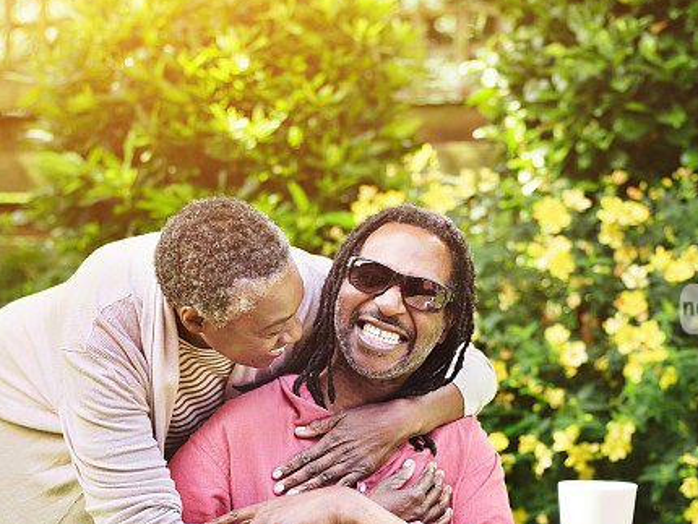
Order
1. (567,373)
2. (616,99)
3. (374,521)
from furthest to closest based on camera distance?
1. (616,99)
2. (567,373)
3. (374,521)

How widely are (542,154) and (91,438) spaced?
3.20m

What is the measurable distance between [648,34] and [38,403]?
10.0ft

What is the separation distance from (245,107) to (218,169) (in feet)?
0.82

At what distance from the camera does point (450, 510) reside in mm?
2547

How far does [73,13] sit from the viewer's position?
5.86 m

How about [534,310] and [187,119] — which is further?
[187,119]

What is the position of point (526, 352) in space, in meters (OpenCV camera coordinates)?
(0.52, 0.27, 4.42)

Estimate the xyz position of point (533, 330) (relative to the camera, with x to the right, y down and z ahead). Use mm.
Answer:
(553, 205, 4530)

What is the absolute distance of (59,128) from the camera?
18.7 ft

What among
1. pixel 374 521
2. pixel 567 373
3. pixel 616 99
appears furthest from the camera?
pixel 616 99

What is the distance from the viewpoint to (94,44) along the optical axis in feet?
18.1

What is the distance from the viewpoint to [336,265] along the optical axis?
2717 mm

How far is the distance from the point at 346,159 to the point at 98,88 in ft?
3.12

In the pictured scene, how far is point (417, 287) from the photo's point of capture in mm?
2632

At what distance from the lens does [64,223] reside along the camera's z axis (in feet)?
18.5

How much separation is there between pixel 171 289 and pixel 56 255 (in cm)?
332

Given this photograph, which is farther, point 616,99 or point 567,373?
point 616,99

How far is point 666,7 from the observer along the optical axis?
5.39 meters

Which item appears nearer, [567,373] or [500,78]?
[567,373]

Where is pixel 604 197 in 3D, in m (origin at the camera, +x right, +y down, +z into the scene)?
(0.79, -0.20, 4.67)

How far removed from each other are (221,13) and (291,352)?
9.94 feet

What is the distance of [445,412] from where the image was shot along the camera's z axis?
2.69 metres
